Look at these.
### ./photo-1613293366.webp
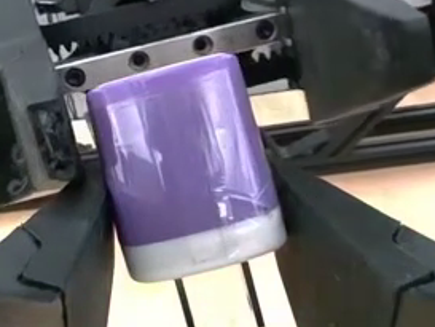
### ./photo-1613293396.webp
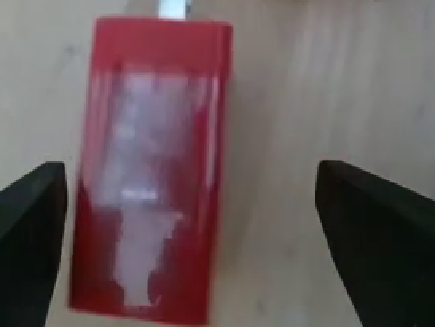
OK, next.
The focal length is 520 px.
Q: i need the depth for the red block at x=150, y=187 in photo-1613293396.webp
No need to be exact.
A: 10 centimeters.
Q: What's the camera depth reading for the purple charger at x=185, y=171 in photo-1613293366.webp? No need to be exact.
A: 9 centimeters.
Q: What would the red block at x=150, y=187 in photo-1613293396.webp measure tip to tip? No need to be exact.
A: 6 centimeters.
